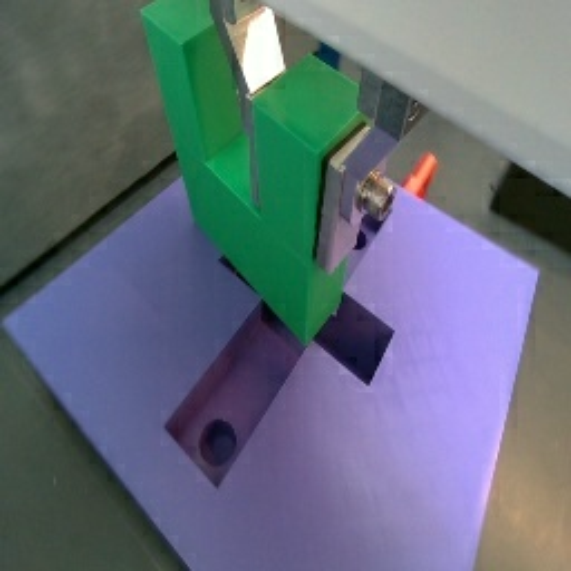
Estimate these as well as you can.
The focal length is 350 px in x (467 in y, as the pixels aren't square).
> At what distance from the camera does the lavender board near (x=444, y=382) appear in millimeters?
It's roughly 183 millimetres from the lens.
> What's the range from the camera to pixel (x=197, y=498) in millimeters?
I'd estimate 146 millimetres.
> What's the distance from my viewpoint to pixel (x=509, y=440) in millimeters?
Estimated at 227 millimetres.
